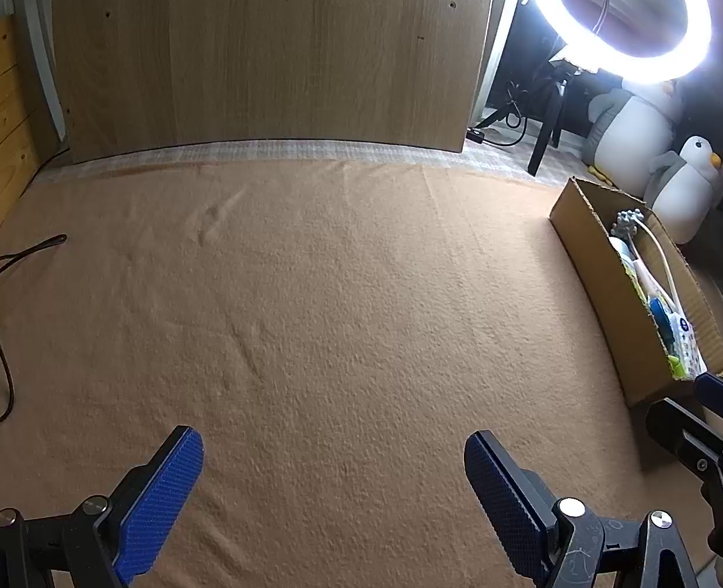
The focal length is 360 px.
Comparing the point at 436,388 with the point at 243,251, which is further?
the point at 243,251

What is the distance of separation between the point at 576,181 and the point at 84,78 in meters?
0.632

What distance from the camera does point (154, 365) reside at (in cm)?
22.4

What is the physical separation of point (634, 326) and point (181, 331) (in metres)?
0.388

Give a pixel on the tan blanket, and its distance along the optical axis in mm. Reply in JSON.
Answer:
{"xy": [332, 311], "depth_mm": 275}

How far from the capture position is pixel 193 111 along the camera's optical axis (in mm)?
379

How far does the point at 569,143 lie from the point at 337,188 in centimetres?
53.3

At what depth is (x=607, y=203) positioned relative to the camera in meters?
0.387

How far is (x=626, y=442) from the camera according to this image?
23.6cm

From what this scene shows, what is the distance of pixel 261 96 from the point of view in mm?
386

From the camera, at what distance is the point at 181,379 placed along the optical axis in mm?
222

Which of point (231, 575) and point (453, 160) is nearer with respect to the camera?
point (231, 575)

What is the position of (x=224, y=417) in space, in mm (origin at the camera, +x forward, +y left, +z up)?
(211, 89, -79)

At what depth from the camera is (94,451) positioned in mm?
176

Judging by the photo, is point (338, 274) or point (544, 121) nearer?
point (338, 274)

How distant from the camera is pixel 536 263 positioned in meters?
0.349

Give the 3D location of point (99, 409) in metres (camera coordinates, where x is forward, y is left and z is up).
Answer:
(0.195, 0.185, -0.078)

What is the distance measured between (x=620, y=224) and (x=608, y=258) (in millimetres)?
146
